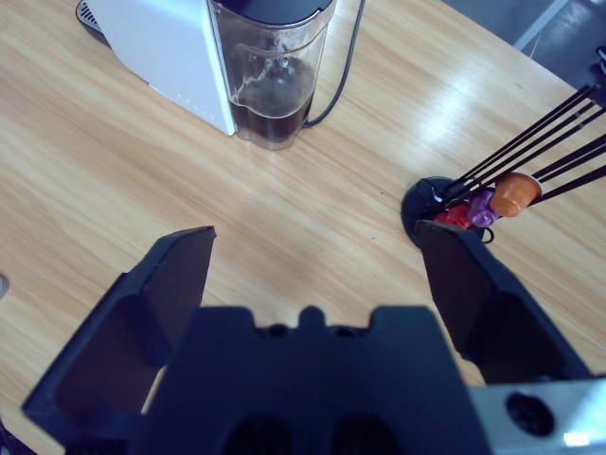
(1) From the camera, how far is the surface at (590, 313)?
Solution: 37cm
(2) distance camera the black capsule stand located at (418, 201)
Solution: 36cm
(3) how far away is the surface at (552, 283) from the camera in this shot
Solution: 37cm
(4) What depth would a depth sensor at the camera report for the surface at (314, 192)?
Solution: 35cm
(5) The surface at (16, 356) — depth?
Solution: 27cm
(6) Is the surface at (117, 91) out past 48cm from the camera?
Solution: no
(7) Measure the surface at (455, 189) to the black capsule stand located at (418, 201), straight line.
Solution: 5cm
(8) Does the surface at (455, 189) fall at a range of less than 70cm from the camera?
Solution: yes
